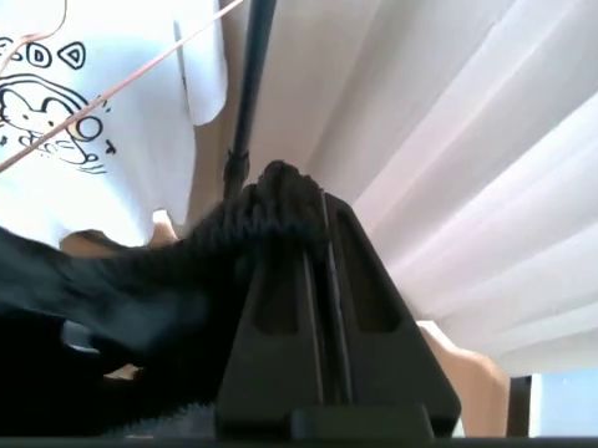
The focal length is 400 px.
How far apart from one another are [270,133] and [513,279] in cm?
61.4

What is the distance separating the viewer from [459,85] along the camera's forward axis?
1.770 feet

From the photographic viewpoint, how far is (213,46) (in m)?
0.55

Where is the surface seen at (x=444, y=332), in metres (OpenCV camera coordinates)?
(0.460, 0.348, 1.308)

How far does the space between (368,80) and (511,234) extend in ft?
1.34

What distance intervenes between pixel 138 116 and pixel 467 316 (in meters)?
0.99

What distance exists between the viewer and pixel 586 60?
1.533ft

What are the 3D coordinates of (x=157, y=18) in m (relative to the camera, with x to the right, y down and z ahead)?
(-0.175, -0.255, 0.492)

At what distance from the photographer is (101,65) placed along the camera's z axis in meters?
0.51

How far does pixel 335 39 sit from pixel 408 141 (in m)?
0.19

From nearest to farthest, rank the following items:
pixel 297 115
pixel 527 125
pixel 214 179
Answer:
pixel 527 125, pixel 297 115, pixel 214 179

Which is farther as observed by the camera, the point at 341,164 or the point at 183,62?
the point at 341,164

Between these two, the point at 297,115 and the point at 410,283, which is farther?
the point at 410,283

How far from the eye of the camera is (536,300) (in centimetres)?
94.8

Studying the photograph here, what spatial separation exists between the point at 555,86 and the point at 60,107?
63.8 centimetres

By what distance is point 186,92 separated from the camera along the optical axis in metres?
0.62

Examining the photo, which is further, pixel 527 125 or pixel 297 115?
pixel 297 115

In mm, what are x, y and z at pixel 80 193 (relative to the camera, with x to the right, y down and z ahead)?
(-410, -57, 741)

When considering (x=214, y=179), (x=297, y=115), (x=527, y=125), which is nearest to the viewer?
(x=527, y=125)

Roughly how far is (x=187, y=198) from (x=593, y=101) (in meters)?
0.74

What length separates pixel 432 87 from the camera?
556 mm

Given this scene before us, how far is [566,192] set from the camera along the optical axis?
0.64m

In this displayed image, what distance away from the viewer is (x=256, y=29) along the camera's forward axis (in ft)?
1.04
